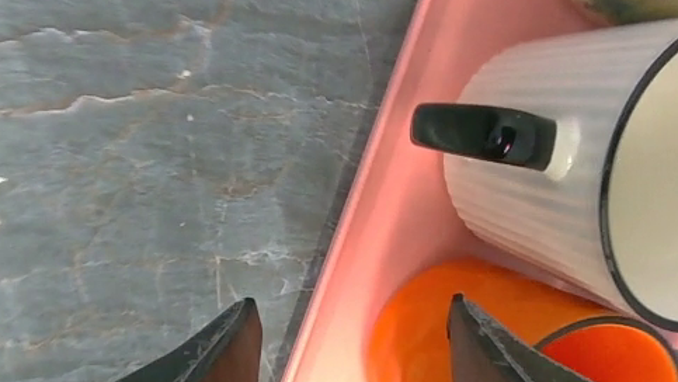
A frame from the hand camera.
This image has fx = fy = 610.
tool tip to the pink tray located at (388, 215)	96 millimeters
